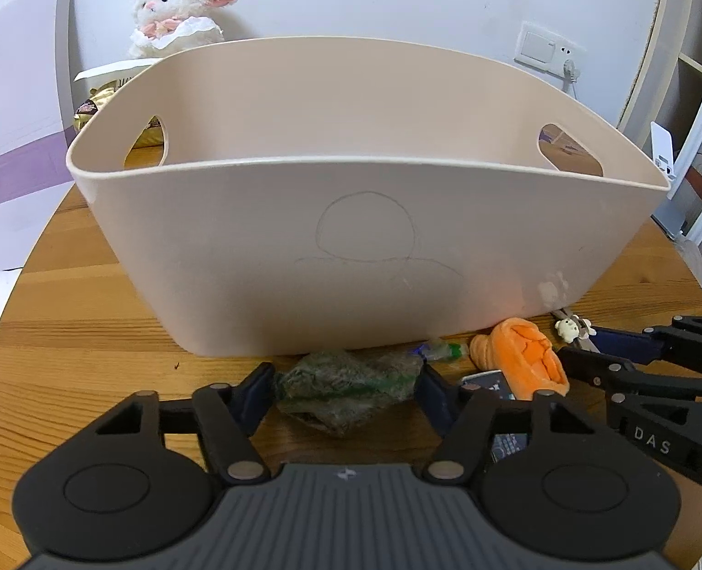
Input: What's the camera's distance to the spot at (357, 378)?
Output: 135 mm
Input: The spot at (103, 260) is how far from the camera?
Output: 204 mm
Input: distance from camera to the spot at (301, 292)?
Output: 119 mm
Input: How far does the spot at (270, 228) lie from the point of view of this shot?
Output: 91 mm
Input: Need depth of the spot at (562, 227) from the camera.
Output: 111 mm
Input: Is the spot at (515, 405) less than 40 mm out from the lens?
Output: Nope
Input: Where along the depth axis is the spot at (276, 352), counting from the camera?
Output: 160 mm
